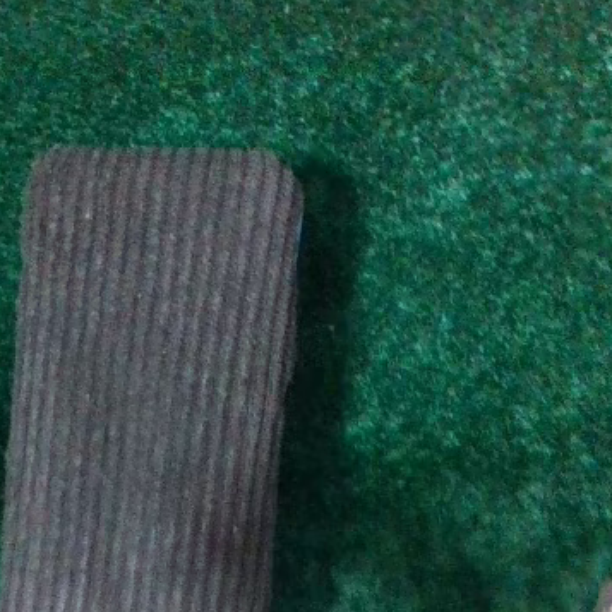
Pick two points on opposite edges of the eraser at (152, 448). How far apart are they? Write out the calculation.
Actual size ≈ 5.2 cm
Edges: (11, 438), (276, 457)
Apparent size = √((276 - 11)² + (457 - 438)²) = 266 px
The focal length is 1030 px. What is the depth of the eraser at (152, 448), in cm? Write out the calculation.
Depth = focal length × actual size / apparent size = 1030 × 5.2 / 266 = 20.1 cm
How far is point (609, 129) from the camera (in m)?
0.212
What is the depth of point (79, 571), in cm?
20.3
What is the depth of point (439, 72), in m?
0.213
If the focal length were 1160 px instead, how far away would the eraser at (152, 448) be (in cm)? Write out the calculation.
Depth = focal length × actual size / apparent size = 1160 × 5.2 / 266 = 22.7 cm
